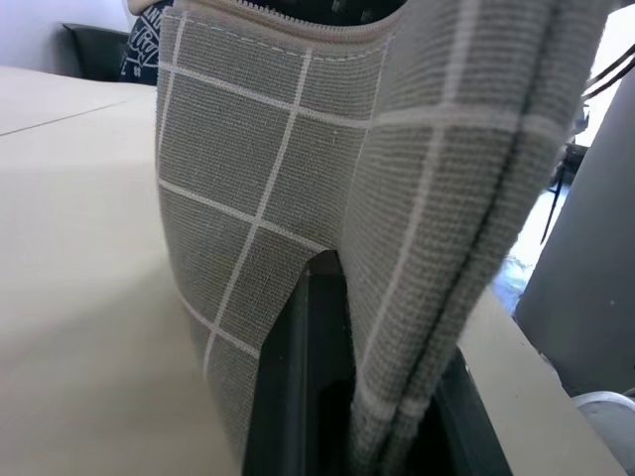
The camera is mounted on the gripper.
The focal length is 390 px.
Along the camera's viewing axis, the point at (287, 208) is 9.9 centimeters out.
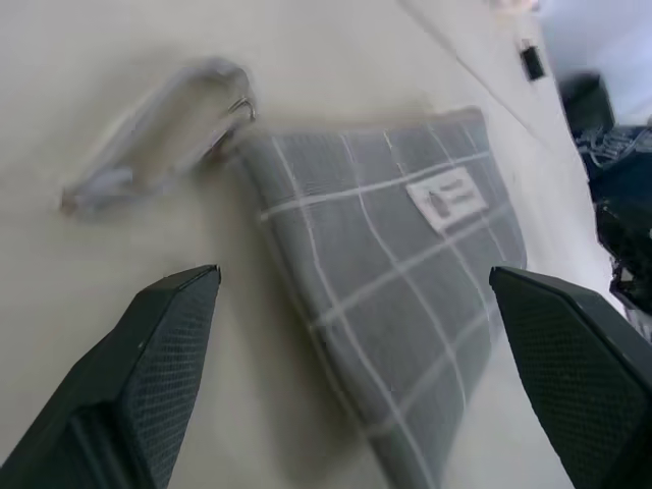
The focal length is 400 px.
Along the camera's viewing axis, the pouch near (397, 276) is 14.4 centimeters out.
